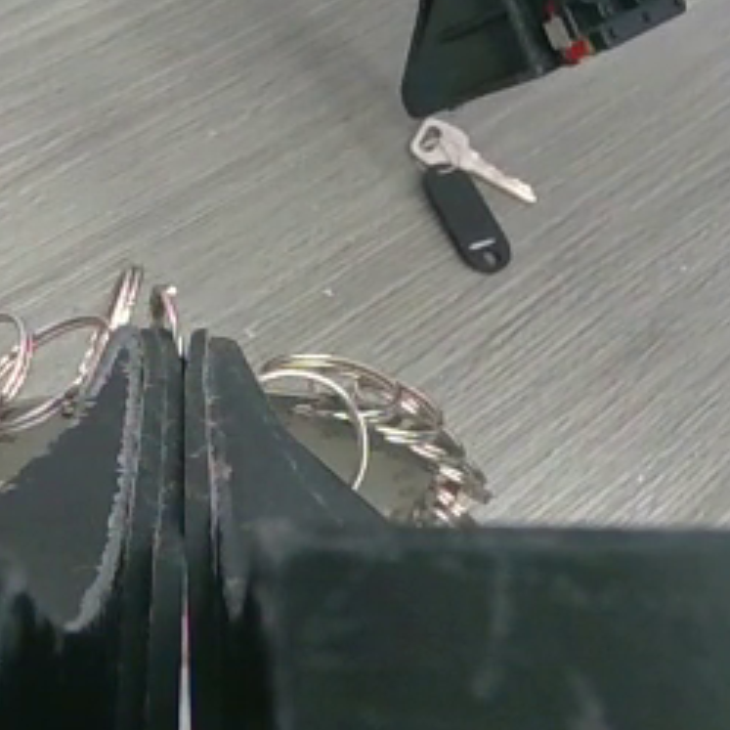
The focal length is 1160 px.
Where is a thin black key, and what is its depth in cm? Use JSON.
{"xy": [458, 206], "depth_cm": 43.5}
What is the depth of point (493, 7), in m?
0.372
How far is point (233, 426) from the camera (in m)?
0.104
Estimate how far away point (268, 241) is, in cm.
42.1
